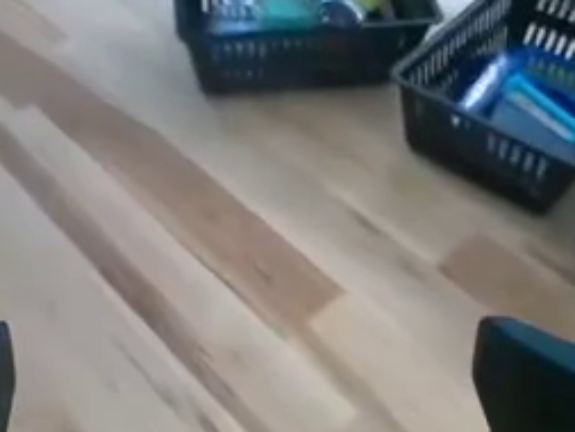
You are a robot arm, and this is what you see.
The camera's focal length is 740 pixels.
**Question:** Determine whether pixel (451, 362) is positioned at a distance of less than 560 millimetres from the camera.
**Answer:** yes

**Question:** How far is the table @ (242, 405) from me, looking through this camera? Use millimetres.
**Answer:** 328 millimetres

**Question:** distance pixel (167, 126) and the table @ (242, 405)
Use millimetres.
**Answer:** 192 millimetres

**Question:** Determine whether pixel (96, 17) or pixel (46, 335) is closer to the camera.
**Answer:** pixel (46, 335)

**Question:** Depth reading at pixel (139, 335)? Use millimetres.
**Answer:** 348 millimetres

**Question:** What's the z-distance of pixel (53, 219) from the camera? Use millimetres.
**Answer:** 393 millimetres

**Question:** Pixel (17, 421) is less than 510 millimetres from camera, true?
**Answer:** yes

